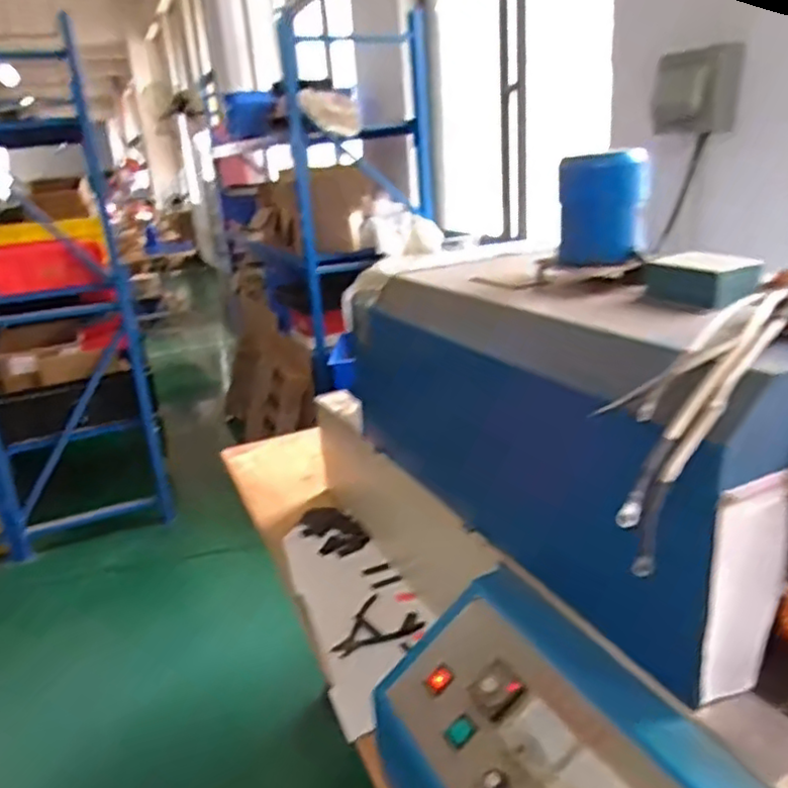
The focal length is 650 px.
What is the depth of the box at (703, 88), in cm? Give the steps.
Edges: (653, 87), (740, 87)
True size ≈ 20.1 cm
Size in pixels = 740 − 653 = 87 px
Depth = focal length × true size ÷ size in pixels = 650 × 20.1 ÷ 87 = 150.2 cm
